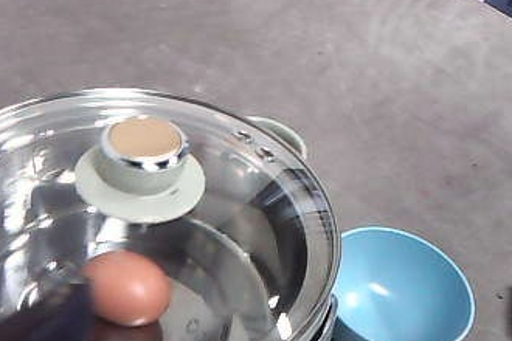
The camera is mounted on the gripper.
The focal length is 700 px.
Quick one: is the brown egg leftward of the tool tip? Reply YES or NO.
YES

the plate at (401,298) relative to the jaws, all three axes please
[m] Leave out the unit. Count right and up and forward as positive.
(0.077, -0.232, 0.370)

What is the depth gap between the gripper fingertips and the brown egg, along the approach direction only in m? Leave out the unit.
0.266

